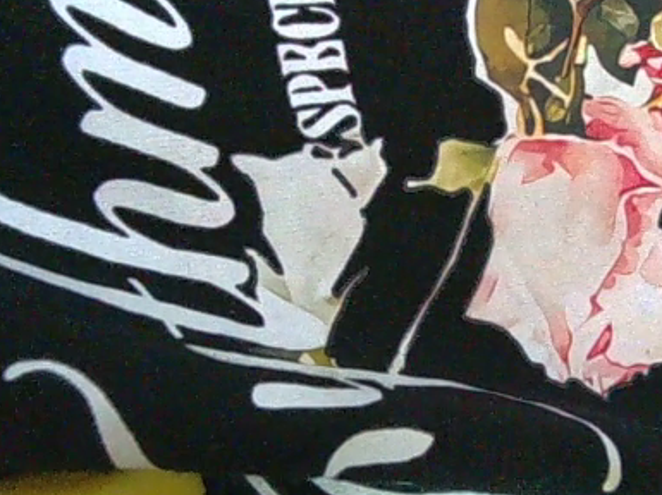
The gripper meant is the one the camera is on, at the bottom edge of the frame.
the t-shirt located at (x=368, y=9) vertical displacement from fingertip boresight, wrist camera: up by 5 cm
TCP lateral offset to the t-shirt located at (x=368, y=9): left by 1 cm
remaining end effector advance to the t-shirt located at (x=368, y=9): 4 cm
